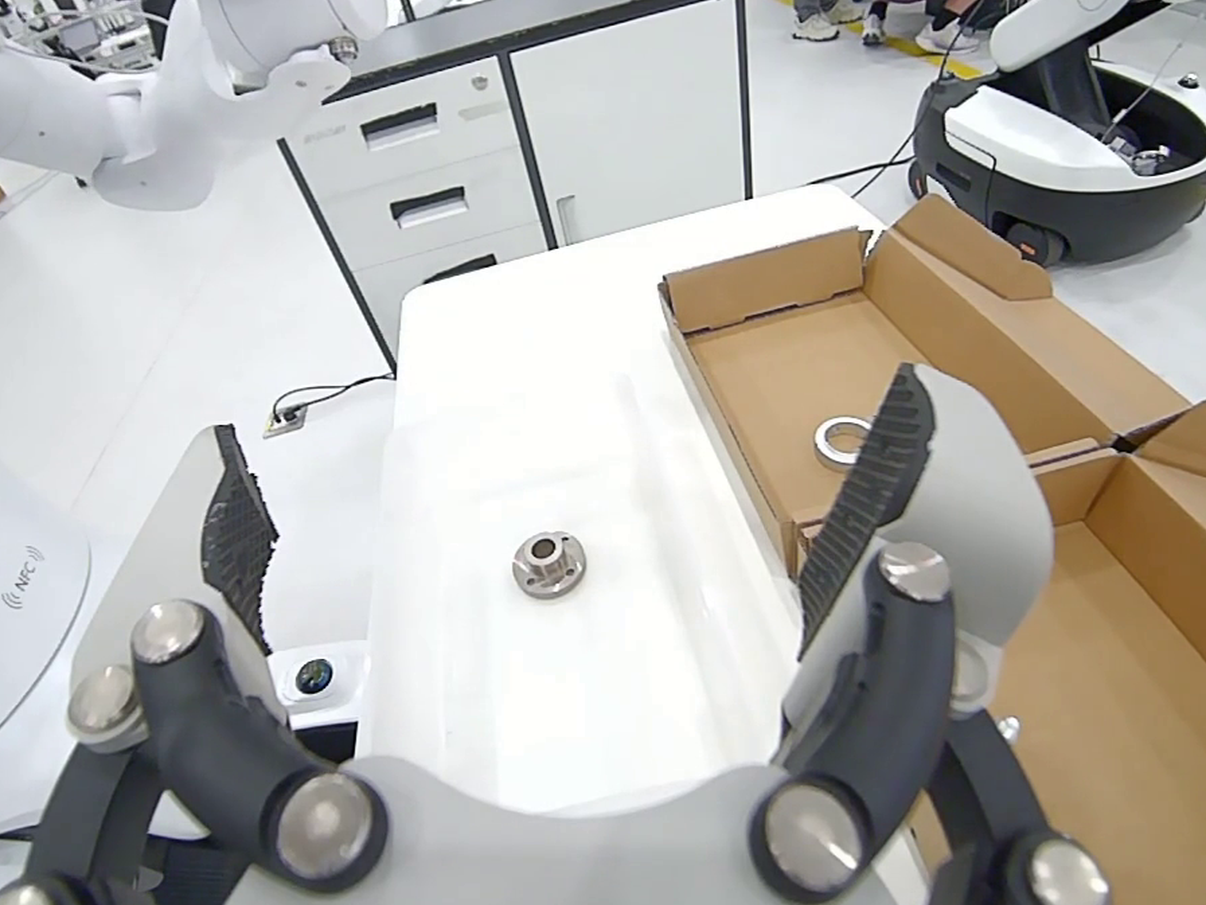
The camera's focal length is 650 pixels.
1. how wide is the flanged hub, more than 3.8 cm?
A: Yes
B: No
A
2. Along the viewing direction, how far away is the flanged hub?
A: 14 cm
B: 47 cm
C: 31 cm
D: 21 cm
B
